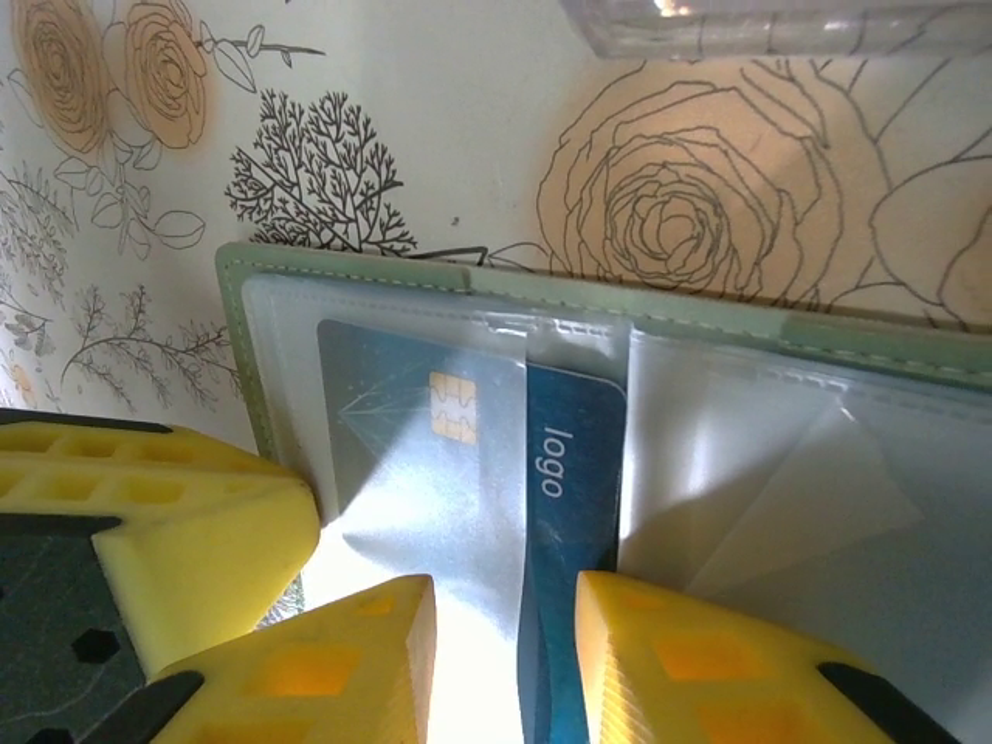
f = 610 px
the blue credit card at (577,411) L-R distance from jaws: 0.010m to the right
Up/down (gripper camera) from the gripper's centerline to the blue credit card at (577,411): up
